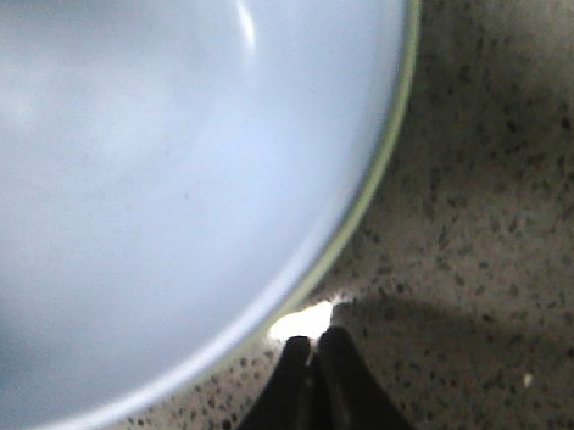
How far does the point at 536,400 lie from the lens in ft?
0.429

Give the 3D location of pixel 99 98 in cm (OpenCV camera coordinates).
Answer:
(-4.3, -2.7, 14.1)

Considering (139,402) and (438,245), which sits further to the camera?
(438,245)

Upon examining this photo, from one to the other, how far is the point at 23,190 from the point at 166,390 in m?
0.080

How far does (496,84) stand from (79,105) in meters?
0.096

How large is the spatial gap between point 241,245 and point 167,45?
0.171ft

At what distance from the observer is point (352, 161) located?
0.083m

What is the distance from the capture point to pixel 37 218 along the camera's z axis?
0.462 feet

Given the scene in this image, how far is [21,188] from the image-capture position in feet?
0.470

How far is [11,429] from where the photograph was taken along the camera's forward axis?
87mm

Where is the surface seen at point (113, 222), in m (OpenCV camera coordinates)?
(-0.039, 0.002, 0.137)

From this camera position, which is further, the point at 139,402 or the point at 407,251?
the point at 407,251

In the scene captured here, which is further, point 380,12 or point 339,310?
point 339,310

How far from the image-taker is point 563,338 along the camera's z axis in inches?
5.11

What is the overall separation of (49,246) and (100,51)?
4.6 centimetres

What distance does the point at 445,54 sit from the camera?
0.456 feet

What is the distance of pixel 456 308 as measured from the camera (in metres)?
0.136

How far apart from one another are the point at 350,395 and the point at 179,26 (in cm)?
9.1

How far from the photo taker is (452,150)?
137 mm

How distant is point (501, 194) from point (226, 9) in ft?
0.243

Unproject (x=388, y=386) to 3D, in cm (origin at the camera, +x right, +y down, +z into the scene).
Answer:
(2.3, 4.0, 13.9)
